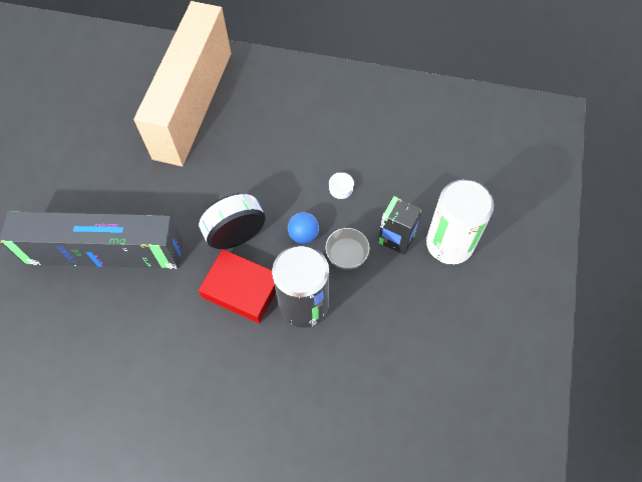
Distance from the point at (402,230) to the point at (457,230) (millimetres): 75 millimetres
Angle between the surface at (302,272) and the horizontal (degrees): 0°
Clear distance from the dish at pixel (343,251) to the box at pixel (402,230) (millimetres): 17 millimetres
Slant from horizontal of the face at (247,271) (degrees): 0°
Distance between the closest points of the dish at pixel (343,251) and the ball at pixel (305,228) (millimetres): 16 millimetres
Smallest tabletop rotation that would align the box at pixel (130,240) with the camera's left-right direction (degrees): 2°
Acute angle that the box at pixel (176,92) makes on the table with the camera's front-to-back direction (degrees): 17°
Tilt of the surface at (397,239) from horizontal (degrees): 90°
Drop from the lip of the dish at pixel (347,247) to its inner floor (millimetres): 18 millimetres
